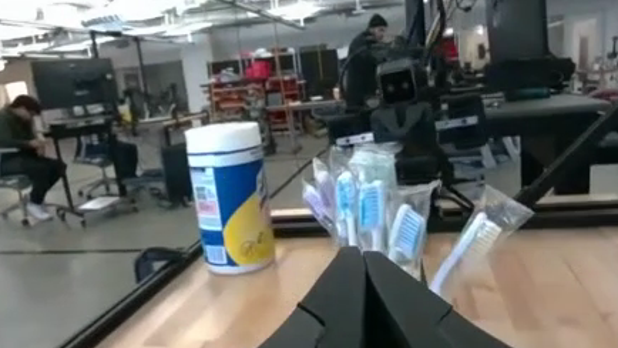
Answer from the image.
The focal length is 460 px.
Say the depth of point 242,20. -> 5.082 m
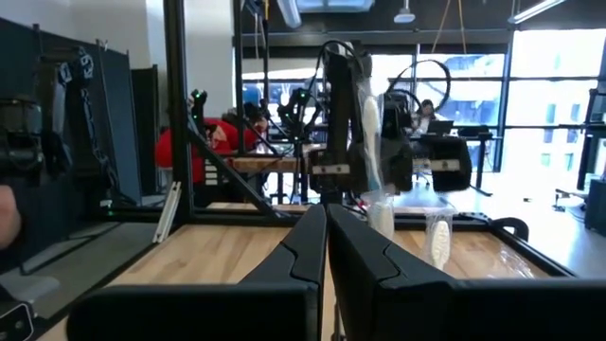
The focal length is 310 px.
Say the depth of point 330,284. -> 0.483 m
